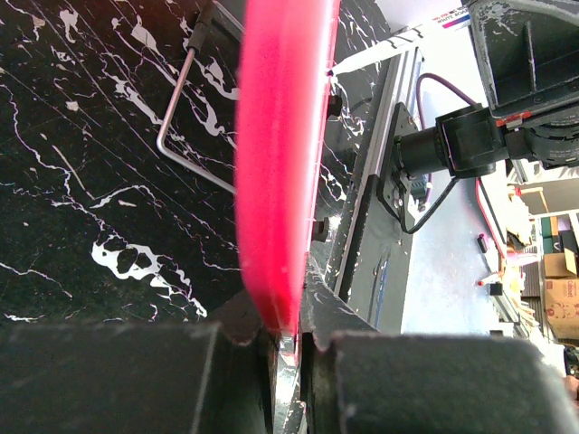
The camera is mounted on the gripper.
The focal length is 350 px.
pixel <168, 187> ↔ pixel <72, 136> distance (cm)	6.5
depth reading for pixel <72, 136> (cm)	20.5
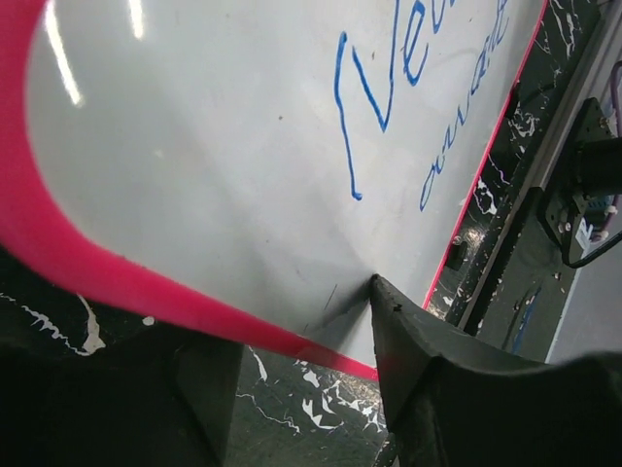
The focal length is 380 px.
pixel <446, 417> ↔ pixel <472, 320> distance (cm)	30.9
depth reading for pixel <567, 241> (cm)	41.7
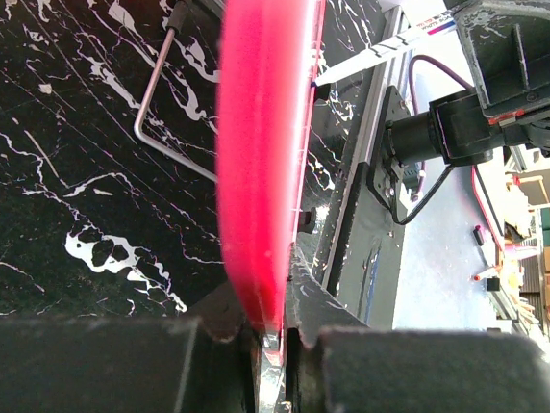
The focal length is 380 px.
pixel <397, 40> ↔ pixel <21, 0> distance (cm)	21.0
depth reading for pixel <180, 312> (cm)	24.8
